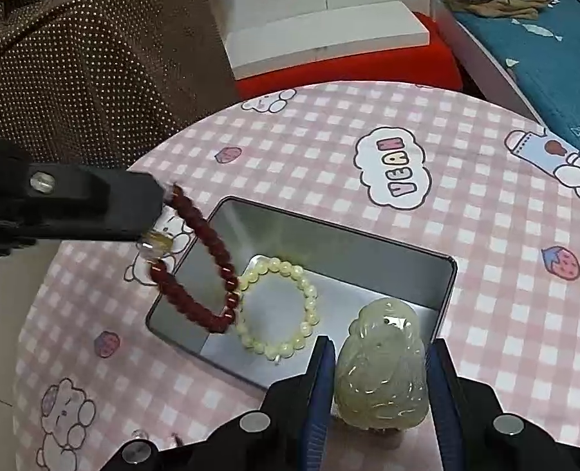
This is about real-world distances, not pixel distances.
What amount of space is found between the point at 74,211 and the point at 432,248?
22.9cm

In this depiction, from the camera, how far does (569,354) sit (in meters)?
0.194

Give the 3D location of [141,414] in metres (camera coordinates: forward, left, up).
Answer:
(0.242, 0.109, -0.119)

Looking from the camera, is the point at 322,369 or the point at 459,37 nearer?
the point at 322,369

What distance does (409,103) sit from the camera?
0.359 metres

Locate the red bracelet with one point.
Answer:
[199,275]

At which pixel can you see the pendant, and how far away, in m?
[380, 372], 0.115 m

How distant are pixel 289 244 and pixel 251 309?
0.176 feet

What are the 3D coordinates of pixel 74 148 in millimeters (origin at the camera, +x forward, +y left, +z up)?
(706, 445, 173)

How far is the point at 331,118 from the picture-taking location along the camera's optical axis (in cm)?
36.9

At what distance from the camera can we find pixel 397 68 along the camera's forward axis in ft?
3.560

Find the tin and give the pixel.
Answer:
(444, 282)

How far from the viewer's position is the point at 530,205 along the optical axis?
0.864 feet

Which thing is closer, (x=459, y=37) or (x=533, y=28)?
(x=533, y=28)

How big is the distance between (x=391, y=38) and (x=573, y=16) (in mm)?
673

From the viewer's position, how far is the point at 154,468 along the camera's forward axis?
6.5 cm

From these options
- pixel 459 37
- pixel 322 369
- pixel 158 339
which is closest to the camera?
pixel 322 369

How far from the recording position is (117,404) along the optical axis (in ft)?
0.823

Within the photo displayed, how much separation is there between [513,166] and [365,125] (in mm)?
138

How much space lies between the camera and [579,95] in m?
0.716
